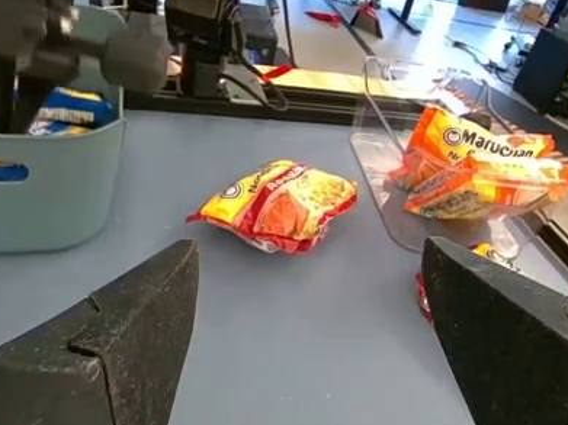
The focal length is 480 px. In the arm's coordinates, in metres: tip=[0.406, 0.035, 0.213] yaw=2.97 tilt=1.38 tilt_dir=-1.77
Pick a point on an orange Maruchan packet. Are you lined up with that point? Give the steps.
Orange Maruchan packet: pixel (275, 208)
Spot straight below the gripper: below the picture
Error right in the picture: about 0.012 m
Error up in the picture: about 0.237 m
Picture right, in the arm's axes = (cos(yaw), sin(yaw)) = (cos(2.97), sin(2.97)) = (-0.985, 0.171)
Picture up, in the arm's axes = (-sin(yaw), cos(yaw)) = (-0.171, -0.985)
Move = error right * picture right + error up * picture up = 0.012 * (-0.985, 0.171) + 0.237 * (-0.171, -0.985) = (-0.052, -0.231) m
Target = tip + move = (0.406, 0.035) + (-0.052, -0.231) = (0.354, -0.196) m
Length of the move = sqrt((-0.052)^2 + (-0.231)^2) = 0.237 m
Lined up (within 0.02 m)? 0.237 >= 0.02, so no
